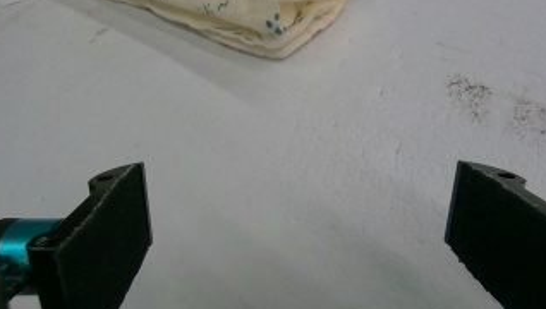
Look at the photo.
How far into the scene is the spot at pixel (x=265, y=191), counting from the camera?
152 millimeters.
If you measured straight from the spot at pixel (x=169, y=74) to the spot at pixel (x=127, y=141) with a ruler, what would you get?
49 millimeters.
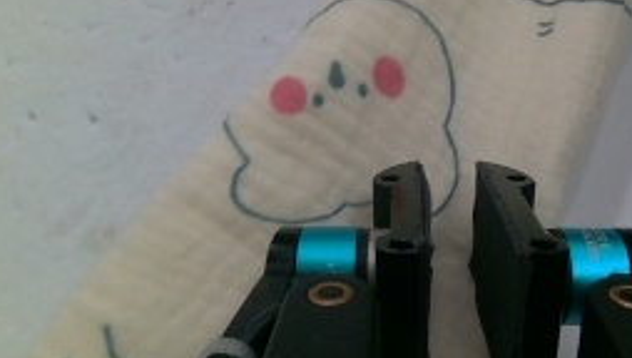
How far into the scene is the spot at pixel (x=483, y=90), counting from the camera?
121 millimeters.
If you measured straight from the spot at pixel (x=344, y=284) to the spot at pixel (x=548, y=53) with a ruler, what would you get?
90 millimeters.
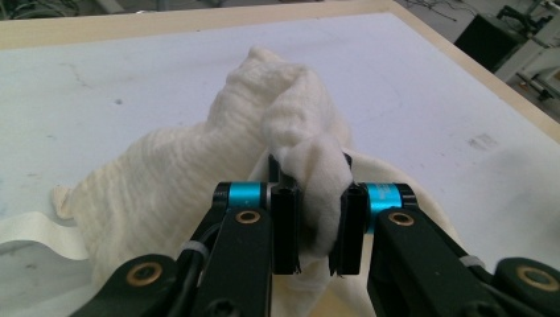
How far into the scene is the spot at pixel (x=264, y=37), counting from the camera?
400 millimeters.
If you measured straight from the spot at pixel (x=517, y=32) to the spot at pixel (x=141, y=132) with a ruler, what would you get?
1966 millimeters.
